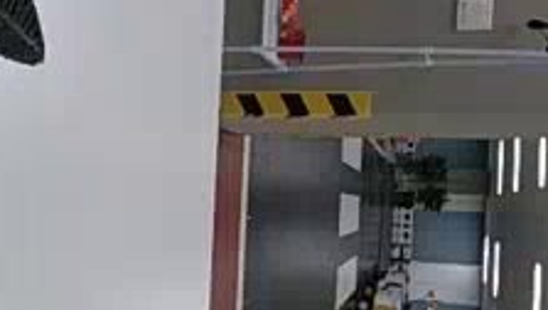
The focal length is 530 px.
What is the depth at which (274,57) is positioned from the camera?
6.495 ft

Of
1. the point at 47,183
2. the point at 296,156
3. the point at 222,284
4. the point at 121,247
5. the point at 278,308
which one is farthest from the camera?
the point at 296,156

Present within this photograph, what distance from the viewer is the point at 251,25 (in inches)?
91.12

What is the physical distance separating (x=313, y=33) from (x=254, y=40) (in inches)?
9.97

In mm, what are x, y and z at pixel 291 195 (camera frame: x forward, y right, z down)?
(4154, 127, 320)

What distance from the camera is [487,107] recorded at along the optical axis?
2.030 meters

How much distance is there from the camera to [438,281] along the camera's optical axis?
9.172 meters

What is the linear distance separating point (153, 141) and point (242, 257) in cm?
273.1

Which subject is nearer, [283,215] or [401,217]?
[283,215]

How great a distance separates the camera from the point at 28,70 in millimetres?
302

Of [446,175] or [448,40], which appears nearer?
[448,40]

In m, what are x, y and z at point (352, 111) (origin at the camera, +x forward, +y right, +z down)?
(2.167, 0.311, -0.170)

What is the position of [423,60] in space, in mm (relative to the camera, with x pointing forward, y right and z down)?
(2053, 560, -353)

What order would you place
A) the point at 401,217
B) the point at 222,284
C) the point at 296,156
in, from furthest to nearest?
the point at 401,217 → the point at 296,156 → the point at 222,284

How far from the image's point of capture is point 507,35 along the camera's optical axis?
2.038 meters

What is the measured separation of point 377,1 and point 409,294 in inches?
313.44

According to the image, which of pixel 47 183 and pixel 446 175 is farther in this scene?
pixel 446 175

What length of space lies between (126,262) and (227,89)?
6.369ft

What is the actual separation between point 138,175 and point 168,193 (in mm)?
50

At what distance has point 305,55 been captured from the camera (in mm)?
2238

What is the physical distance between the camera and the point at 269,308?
11.720 feet

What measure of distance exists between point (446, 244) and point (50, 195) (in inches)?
375.15

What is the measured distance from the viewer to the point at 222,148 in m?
2.813
